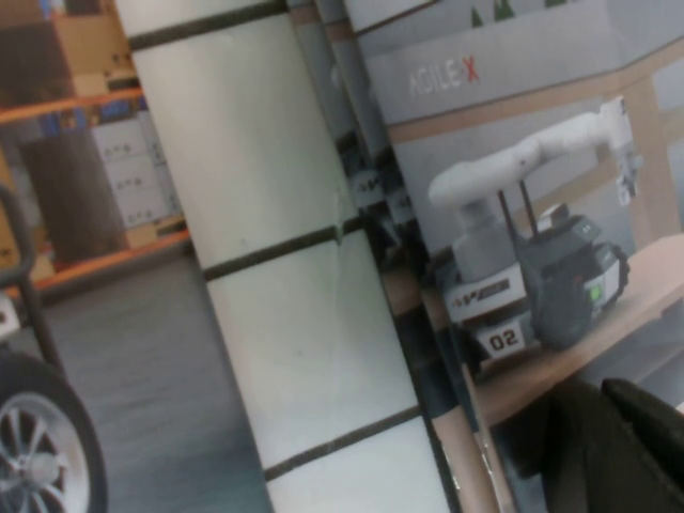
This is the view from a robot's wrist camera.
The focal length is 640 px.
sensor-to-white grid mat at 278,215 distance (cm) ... 11.8
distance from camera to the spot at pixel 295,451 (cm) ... 12.5
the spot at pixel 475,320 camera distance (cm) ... 11.5
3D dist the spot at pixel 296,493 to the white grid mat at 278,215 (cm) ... 5.4
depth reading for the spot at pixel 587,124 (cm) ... 11.1
